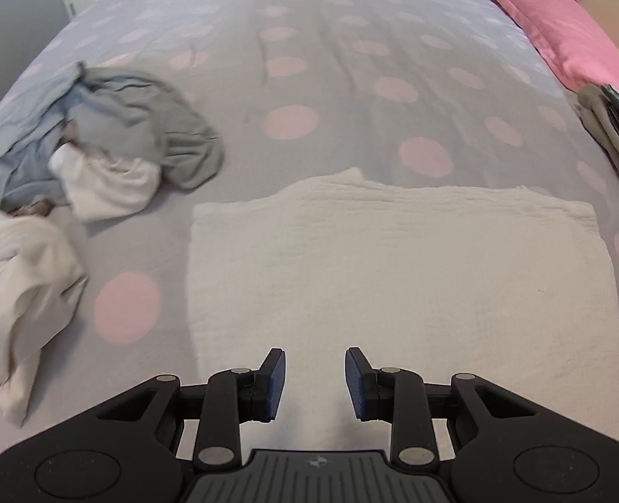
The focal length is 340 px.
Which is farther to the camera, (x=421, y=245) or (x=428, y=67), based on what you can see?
(x=428, y=67)

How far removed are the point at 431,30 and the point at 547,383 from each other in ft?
2.415

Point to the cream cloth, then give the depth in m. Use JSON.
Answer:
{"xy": [398, 281], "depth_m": 0.302}

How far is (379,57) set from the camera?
1.712 ft

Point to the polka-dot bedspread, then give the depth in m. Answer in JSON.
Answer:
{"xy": [338, 62], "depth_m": 0.502}

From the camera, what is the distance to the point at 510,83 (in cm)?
53.6

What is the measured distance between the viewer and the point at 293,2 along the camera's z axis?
66.6 cm

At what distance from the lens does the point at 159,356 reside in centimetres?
26.5

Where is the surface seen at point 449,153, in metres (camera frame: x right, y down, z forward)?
(0.179, -0.128, 0.402)

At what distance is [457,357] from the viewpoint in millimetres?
270

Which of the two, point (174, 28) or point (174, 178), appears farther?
point (174, 28)

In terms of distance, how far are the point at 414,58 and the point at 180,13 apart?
1.859ft

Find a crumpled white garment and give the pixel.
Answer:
[9,290]

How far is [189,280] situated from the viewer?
0.294m

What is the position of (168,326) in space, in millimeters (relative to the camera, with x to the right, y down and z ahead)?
(-124, 65, 278)

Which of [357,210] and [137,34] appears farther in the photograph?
[137,34]

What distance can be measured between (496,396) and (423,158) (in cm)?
36.0

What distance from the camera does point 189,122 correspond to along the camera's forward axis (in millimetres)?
355

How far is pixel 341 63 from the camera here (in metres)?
0.500

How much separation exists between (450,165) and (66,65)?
0.827 metres
